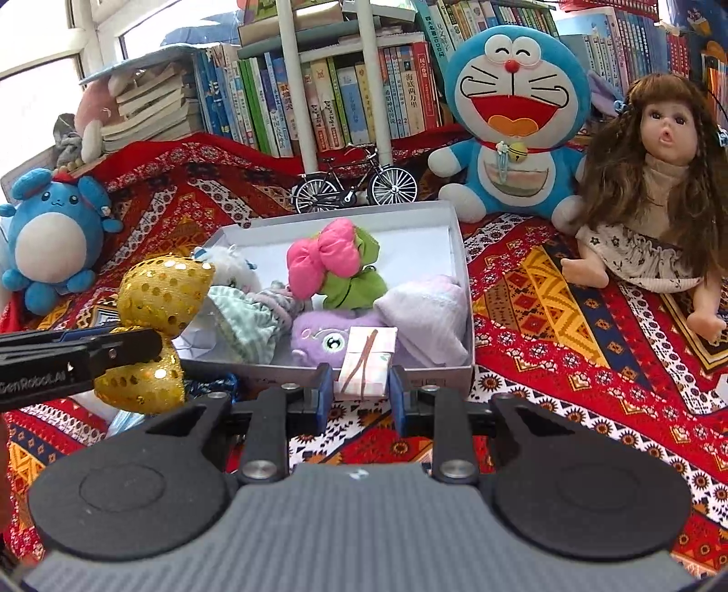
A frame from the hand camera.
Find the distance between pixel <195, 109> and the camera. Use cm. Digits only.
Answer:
42
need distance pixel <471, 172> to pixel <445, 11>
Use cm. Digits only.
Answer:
27
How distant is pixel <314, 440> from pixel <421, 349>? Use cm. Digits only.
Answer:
9
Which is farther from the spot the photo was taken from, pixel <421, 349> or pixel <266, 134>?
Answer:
pixel <266, 134>
